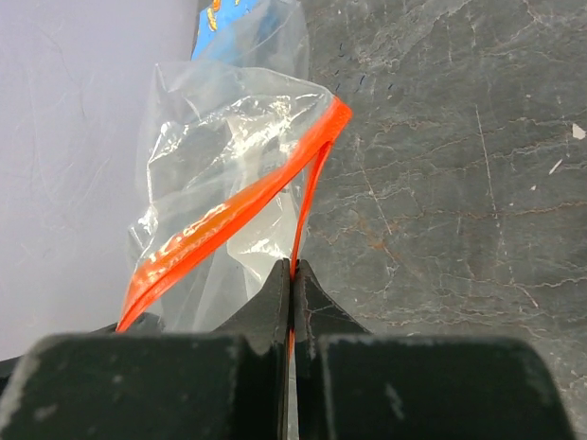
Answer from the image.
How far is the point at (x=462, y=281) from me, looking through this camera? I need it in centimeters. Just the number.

20.5

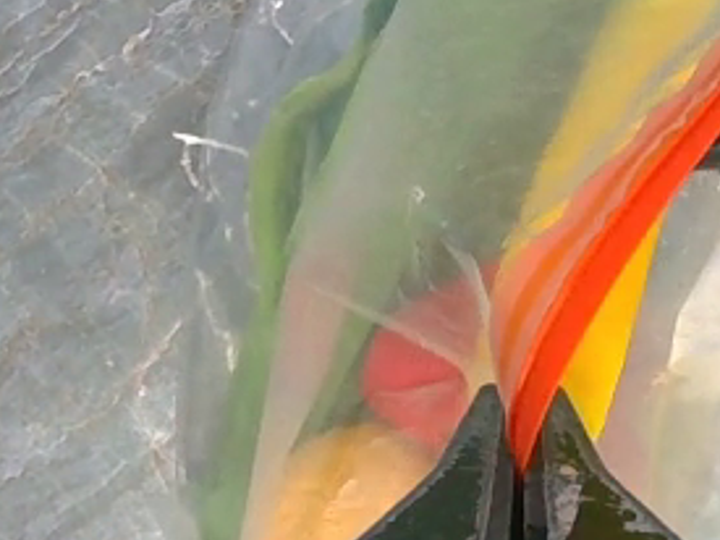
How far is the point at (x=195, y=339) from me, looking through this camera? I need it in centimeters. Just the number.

35.9

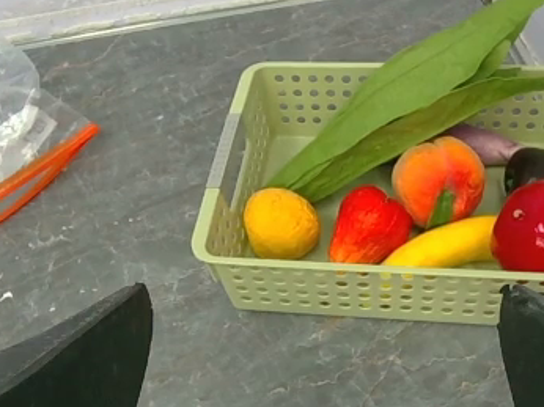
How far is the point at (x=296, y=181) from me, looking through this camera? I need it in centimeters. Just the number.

49.9

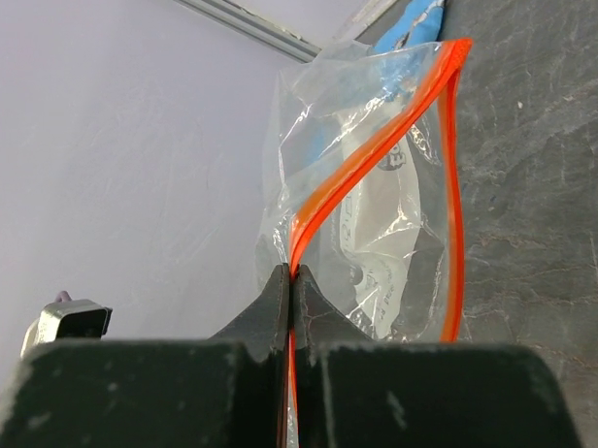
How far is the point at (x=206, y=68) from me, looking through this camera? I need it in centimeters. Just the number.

71.0

